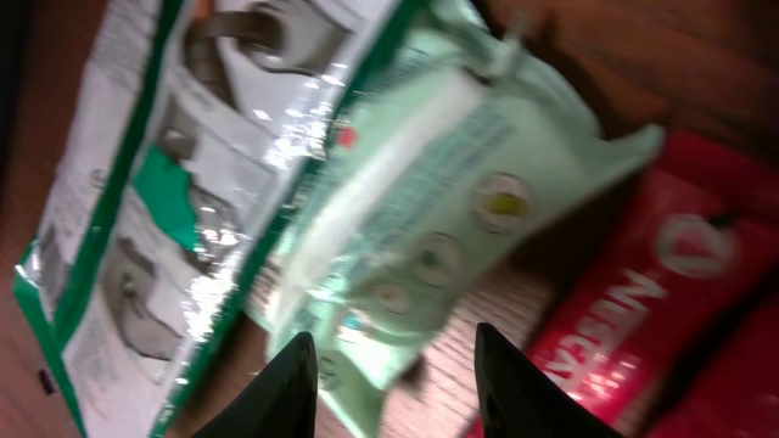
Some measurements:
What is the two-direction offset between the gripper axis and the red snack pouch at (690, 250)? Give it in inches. Right 2.7 inches / up 1.1 inches
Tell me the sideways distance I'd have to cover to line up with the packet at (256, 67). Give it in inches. Left 1.4 inches
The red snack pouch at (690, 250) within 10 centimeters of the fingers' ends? Yes
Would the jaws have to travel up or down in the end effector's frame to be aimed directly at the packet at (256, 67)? Up
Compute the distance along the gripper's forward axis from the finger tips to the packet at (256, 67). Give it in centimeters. 3.9 centimeters
